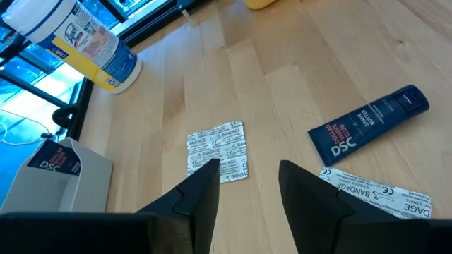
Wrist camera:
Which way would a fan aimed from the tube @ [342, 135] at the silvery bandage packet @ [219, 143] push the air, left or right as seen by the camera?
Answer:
Left
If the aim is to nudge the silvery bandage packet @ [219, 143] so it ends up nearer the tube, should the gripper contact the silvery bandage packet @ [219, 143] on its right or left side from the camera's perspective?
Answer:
Left
